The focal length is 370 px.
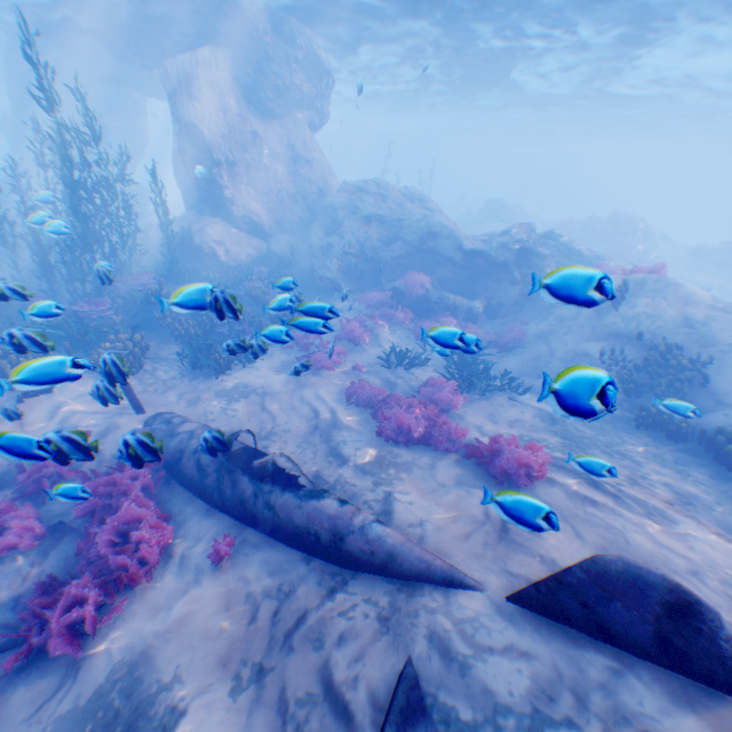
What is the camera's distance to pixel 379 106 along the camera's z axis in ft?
136

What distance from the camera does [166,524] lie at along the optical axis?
6078mm

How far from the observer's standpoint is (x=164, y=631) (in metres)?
4.65

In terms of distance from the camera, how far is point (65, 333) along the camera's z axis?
35.8 ft

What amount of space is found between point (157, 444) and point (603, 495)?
7.12m

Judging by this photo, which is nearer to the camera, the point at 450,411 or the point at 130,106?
the point at 450,411

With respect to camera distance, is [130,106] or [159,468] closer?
[159,468]

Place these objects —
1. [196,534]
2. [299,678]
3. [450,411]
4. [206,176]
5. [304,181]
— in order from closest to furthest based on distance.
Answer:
[299,678], [196,534], [450,411], [206,176], [304,181]

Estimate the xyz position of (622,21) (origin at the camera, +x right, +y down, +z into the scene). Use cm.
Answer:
(1159, -1556, 1652)

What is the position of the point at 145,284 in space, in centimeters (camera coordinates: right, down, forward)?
(-820, -304, 1362)

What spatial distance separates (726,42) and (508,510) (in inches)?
1085

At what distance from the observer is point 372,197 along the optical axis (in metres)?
19.4

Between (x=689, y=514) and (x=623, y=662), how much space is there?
13.7 feet

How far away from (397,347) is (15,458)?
10.7 meters

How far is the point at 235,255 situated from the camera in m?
18.2

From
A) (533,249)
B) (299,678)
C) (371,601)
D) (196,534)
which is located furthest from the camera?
(533,249)

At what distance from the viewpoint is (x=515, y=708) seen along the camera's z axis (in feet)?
10.3

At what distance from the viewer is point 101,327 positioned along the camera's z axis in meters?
12.0

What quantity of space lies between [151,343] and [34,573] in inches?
318

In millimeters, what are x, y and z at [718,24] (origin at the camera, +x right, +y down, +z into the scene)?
(15576, -15071, 16156)

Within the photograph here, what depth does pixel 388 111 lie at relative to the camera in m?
43.8

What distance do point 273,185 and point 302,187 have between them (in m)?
1.79

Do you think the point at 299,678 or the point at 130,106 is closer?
the point at 299,678
